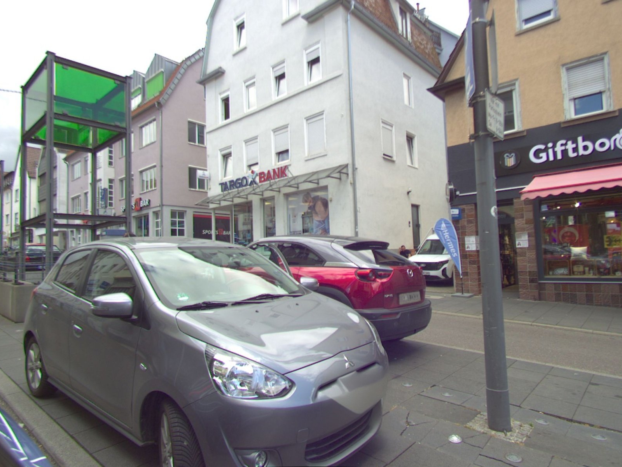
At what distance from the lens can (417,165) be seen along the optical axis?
18865 millimetres

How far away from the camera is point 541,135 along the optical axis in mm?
10320

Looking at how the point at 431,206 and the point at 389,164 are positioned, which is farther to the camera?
the point at 431,206

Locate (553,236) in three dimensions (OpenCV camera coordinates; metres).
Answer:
(6.73, 0.08, 10.69)

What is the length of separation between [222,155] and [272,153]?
3892 mm

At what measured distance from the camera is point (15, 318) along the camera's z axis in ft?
23.2

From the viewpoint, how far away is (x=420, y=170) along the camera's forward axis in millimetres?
19025

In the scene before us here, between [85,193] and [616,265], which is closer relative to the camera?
[616,265]

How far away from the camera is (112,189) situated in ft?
108

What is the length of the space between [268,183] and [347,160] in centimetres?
446

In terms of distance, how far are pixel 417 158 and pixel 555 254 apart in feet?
31.8

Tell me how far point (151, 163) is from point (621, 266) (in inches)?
963

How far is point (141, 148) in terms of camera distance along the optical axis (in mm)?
26638

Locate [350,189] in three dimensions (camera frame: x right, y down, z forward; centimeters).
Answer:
(147, -160, 1450)

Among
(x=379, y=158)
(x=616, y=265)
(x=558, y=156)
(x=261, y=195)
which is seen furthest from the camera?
(x=261, y=195)

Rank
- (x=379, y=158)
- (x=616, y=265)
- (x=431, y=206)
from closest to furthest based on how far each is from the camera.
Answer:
1. (x=616, y=265)
2. (x=379, y=158)
3. (x=431, y=206)

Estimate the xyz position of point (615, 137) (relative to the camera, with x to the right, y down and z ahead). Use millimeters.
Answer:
(7255, -2223, 9190)

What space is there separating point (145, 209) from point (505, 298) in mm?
22242

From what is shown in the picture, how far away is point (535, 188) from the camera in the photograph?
29.8 feet

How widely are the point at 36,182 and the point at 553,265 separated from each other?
52.9m

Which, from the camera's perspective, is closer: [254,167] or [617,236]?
[617,236]

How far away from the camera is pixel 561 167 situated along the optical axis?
10011 millimetres

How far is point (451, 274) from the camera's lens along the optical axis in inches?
469
